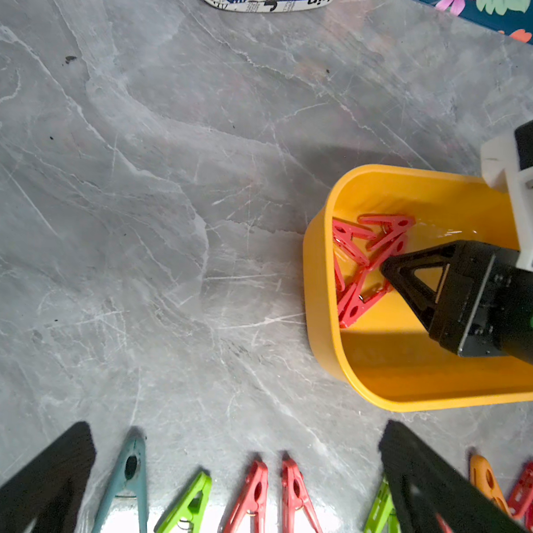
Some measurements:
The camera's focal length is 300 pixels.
(1) how far ahead of the gripper tips is the lime-green clothespin at pixel (x=190, y=507) along its axis
Solution: 5.3 cm or so.
(2) vertical distance from gripper axis to the red clothespin at pixel (x=297, y=498) (tool frame)?
Solution: Roughly 15.3 cm down.
(3) What two moves in the plane at right angles to the fingers would put the TCP in line with the lime-green clothespin at pixel (x=190, y=507)?
Solution: 3.7 cm to the left and 14.8 cm down to line up with the lime-green clothespin at pixel (x=190, y=507).
(4) To aim straight at the teal clothespin at pixel (x=128, y=482), how far up or down in the gripper's frame should the gripper travel?
Solution: Approximately 12.6 cm down.
